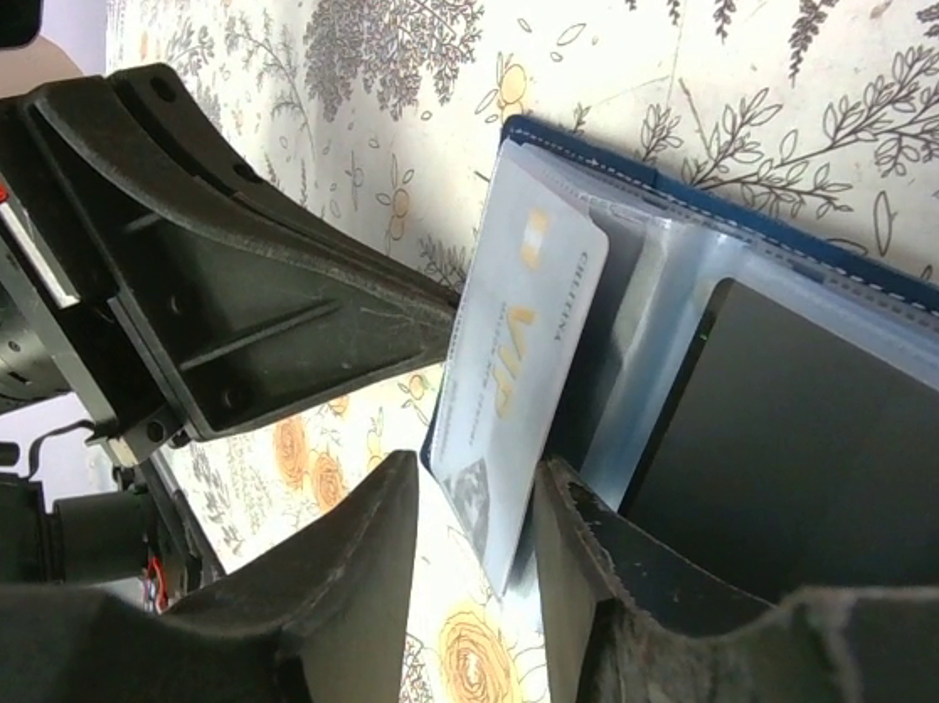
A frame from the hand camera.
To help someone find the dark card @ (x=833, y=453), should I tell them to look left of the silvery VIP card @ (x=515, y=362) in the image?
No

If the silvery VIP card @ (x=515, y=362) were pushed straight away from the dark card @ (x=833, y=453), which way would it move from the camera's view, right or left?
Left

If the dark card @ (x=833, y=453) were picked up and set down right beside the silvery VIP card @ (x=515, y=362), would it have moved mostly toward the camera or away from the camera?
Away from the camera

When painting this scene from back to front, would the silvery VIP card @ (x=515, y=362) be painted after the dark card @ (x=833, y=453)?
No

